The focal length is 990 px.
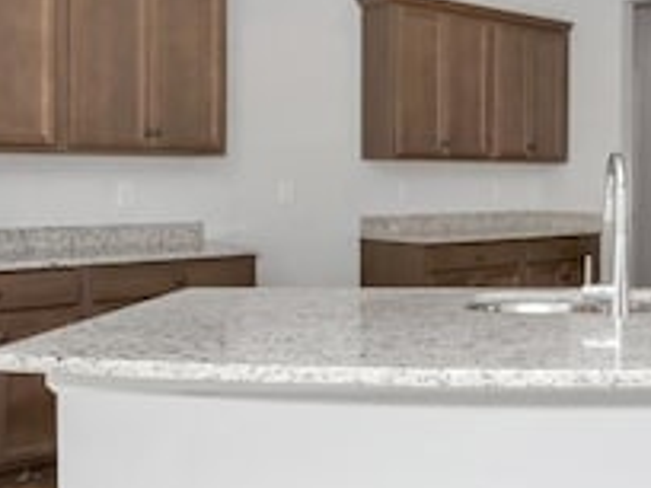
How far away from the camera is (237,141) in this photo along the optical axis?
5.34 meters

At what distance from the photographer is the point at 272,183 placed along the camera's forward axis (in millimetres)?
5444

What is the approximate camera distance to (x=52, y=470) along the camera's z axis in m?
4.51

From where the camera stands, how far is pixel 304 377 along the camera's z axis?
1.70m

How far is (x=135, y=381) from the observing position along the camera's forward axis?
203 cm

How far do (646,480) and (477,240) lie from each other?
3582 mm

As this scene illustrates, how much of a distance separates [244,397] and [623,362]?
0.77 meters

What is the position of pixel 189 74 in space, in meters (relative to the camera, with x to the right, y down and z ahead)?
(-0.59, -0.79, 4.86)

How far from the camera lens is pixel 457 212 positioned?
20.0ft

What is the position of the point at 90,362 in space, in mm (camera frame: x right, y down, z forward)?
(-375, 196, 1850)

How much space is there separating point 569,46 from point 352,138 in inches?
63.5

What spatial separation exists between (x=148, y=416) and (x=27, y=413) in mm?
2419

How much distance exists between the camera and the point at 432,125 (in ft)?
18.2

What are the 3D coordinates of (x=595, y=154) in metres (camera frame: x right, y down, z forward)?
(1.71, -0.57, 6.13)

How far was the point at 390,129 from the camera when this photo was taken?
5447mm

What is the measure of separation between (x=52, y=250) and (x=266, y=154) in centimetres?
115

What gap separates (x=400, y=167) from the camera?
5.88 metres

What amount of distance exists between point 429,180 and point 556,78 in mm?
1055
